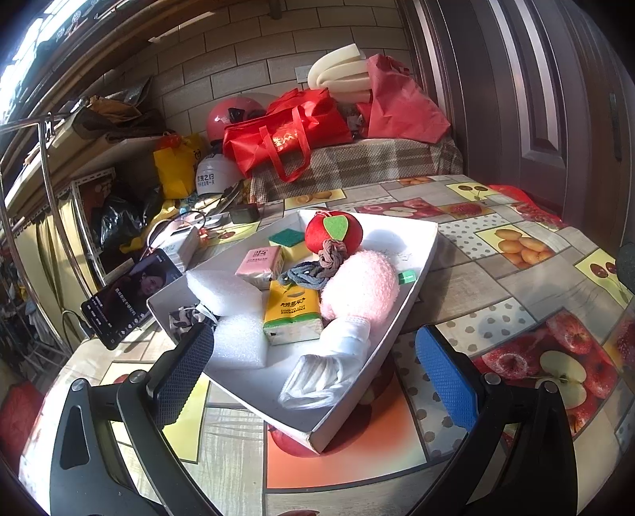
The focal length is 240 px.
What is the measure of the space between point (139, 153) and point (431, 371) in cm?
122.5

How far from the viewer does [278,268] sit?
0.305m

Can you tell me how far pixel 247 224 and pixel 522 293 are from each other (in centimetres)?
54.2

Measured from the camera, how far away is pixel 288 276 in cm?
23.8

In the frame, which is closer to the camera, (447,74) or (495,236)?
(495,236)

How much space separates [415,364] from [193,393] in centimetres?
19.0

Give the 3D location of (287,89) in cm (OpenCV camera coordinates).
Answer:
(-11.9, -74.9, 88.1)

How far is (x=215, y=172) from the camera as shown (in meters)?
0.811

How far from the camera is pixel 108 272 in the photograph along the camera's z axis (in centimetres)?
79.0

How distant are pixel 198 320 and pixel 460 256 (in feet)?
1.071

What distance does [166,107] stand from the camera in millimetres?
854

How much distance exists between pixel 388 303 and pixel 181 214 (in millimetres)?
806

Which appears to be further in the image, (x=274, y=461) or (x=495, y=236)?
(x=495, y=236)

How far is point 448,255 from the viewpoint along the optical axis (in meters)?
0.299

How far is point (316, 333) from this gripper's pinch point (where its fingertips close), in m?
0.077

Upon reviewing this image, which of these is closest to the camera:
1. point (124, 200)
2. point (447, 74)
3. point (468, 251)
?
point (468, 251)

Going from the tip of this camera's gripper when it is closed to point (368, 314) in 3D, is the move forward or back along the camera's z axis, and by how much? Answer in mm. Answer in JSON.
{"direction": "forward", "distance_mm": 59}

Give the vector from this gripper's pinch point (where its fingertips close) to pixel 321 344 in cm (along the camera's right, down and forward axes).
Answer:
(0.6, 2.8, 4.3)

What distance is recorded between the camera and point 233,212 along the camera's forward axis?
0.565 metres

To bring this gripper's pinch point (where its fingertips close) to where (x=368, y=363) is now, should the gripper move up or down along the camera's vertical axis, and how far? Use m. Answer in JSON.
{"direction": "down", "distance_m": 0.028}

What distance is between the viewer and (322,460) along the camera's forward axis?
0.117 meters

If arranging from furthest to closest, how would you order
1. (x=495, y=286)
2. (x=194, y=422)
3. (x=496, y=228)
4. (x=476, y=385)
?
(x=496, y=228) > (x=495, y=286) > (x=194, y=422) > (x=476, y=385)

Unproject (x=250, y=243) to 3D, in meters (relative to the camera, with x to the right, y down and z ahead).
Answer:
(-0.095, -0.025, 0.359)

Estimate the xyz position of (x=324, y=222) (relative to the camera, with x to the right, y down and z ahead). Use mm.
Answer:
(11, -41, 266)

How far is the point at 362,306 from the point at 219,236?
0.423 meters

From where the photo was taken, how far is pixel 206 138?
3.007 feet

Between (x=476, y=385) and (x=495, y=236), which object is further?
(x=495, y=236)
